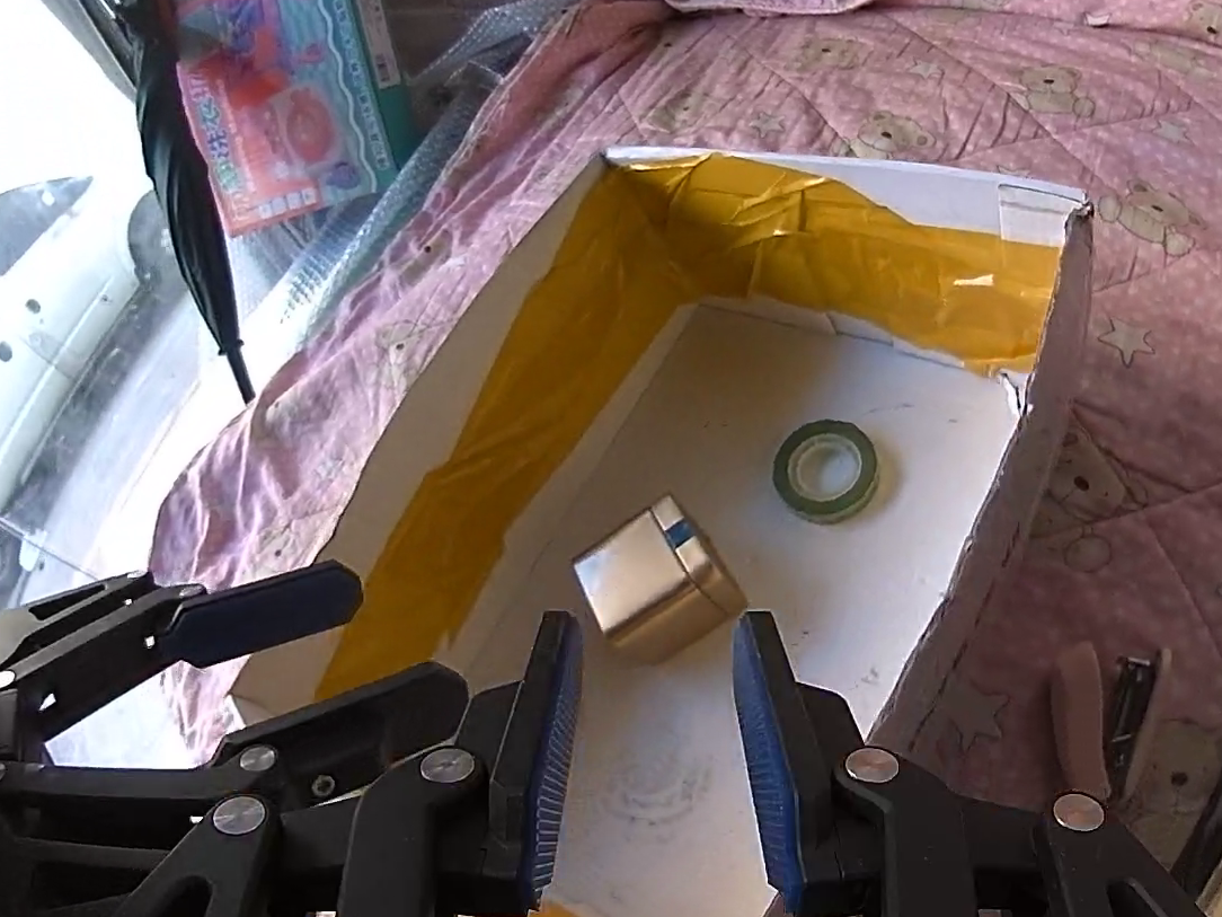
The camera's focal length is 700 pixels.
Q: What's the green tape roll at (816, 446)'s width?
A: 4.9 cm
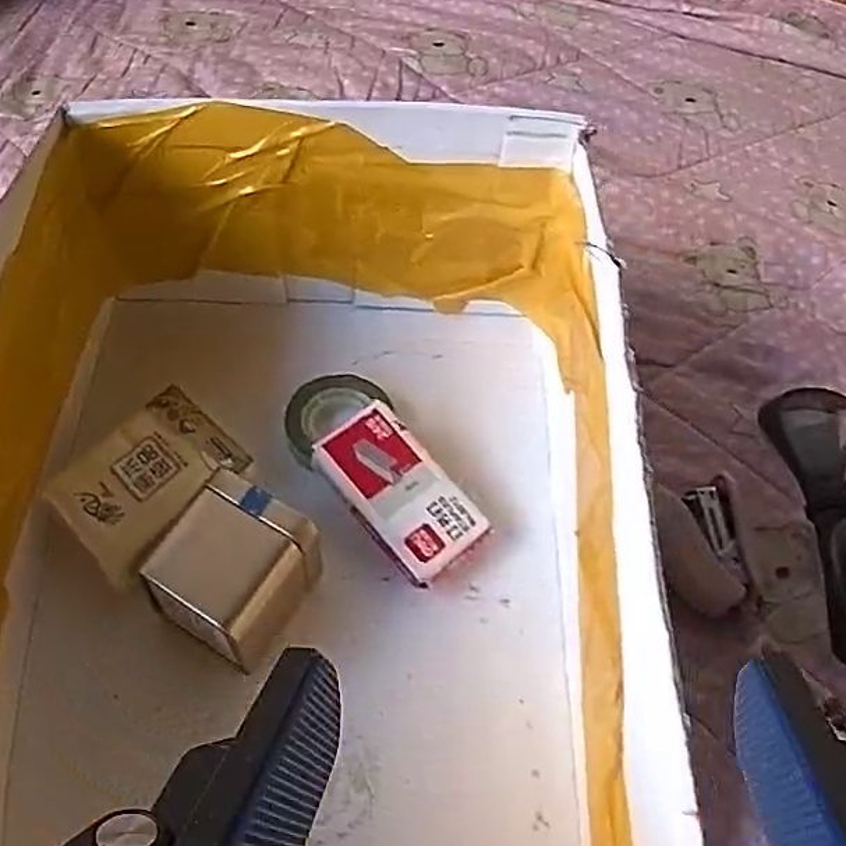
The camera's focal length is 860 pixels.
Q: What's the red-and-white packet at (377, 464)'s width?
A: 3.8 cm
